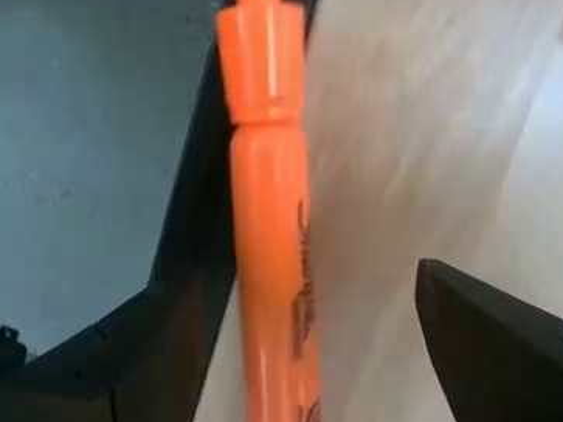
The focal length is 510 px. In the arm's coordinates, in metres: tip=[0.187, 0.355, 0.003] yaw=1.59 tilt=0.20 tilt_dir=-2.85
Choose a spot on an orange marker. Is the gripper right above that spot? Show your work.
Orange marker: at (269, 188)
Spot straight below the gripper: (311, 275)
Offset right in the image ≈ -0.010 m
Offset up in the image ≈ 0.019 m
Image right, in the arm's axes = (cos(yaw), sin(yaw)) = (cos(1.59), sin(1.59)) = (-0.019, 1.000)
Image up, in the arm's axes = (-sin(yaw), cos(yaw)) = (-1.000, -0.019)
Move = offset right × image right + offset up × image up = -0.010 × (-0.019, 1.000) + 0.019 × (-1.000, -0.019) = (-0.019, -0.010) m
Target = tip + move = (0.187, 0.355) + (-0.019, -0.010) = (0.168, 0.345) m
Distance to move = √((-0.019)² + (-0.010)²) = 0.021 m
Lined up (within 0.02 m)? 0.021 ≥ 0.02, so no
